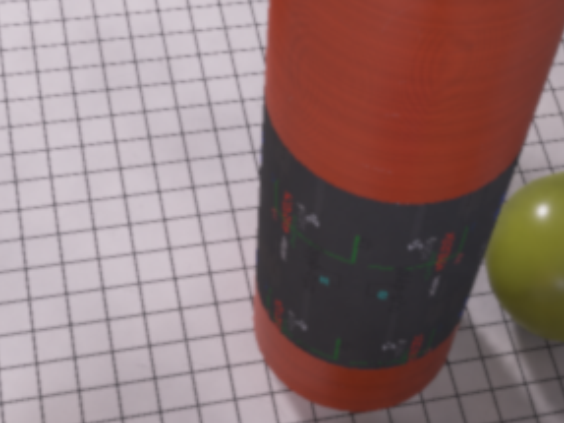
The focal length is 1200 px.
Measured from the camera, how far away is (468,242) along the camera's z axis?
40.4 centimetres

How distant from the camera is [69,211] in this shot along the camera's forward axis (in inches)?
21.50

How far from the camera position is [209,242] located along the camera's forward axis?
0.540 meters

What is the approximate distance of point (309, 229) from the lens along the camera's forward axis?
398 mm
